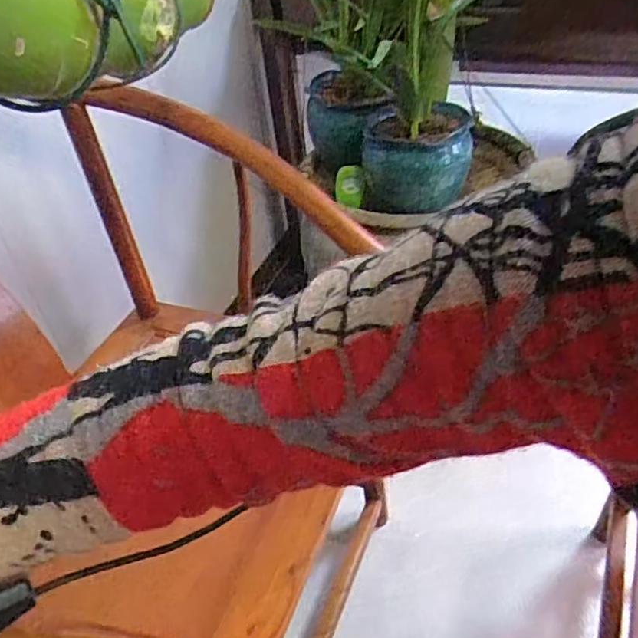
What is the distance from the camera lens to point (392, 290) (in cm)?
23.8

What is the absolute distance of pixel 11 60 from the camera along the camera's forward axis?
0.335m

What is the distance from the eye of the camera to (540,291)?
203 millimetres

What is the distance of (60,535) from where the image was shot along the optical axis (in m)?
0.293

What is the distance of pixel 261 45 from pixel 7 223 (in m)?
0.505

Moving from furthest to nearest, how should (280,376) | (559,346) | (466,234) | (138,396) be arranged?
(138,396) → (280,376) → (466,234) → (559,346)

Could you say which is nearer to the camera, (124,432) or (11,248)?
(124,432)

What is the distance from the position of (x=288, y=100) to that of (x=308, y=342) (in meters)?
1.070

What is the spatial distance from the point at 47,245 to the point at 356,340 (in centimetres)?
84.2

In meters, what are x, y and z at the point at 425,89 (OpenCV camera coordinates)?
(0.167, -0.359, 0.950)

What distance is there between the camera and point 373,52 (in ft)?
3.280

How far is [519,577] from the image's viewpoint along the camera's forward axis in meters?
0.975

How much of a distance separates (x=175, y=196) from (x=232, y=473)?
0.983m

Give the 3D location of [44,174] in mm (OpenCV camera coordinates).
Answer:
(-392, -206, 856)

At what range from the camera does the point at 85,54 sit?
384mm

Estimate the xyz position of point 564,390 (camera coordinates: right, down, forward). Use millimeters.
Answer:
(85, 25, 209)

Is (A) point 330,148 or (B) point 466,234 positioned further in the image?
(A) point 330,148

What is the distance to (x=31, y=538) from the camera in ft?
0.946

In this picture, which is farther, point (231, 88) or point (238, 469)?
point (231, 88)

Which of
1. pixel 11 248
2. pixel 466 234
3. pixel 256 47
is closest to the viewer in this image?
pixel 466 234

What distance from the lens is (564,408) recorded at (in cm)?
21.3

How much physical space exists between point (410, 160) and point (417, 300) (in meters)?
0.747

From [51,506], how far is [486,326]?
0.713ft
